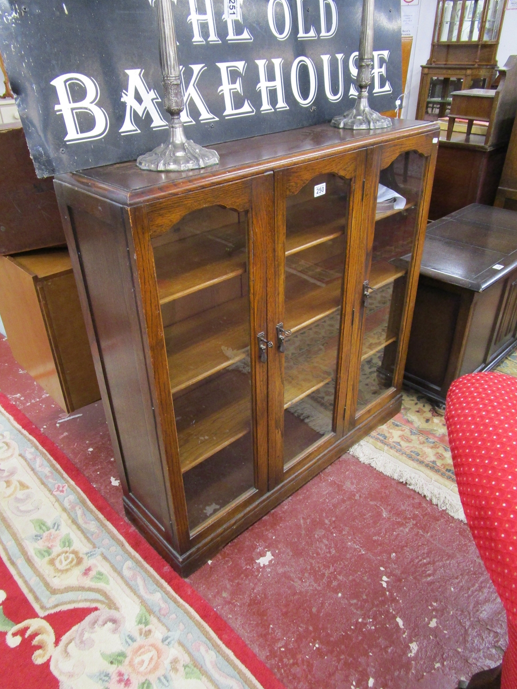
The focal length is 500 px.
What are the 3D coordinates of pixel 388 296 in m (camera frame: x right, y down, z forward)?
(0.55, -0.21, 2.11)

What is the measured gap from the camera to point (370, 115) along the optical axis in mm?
1697

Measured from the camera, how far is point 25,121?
118 cm

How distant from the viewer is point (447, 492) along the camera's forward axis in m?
1.99

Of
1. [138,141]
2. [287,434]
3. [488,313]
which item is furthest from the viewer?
[488,313]

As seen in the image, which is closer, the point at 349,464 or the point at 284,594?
the point at 284,594

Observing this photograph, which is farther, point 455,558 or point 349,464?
point 349,464

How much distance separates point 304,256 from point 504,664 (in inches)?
48.4

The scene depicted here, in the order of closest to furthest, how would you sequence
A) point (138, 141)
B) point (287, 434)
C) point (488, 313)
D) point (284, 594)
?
1. point (138, 141)
2. point (284, 594)
3. point (287, 434)
4. point (488, 313)

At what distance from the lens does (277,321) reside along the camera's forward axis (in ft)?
5.22

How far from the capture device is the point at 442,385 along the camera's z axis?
2.41 metres

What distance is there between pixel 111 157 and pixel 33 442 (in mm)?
1464

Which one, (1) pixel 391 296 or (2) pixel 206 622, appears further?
(1) pixel 391 296

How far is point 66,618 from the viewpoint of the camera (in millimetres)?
1562

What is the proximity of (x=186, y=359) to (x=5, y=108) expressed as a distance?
2513mm

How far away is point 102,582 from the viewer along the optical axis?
167 centimetres

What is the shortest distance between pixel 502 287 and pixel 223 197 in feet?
5.51

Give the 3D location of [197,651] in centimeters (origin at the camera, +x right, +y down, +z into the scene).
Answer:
(-18, 91, 148)

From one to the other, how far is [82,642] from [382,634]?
0.91m

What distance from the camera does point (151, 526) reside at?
175cm

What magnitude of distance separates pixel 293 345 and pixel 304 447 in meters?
0.45

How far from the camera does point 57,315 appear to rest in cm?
204

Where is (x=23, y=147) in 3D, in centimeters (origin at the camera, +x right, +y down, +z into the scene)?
(-81, -68, 170)
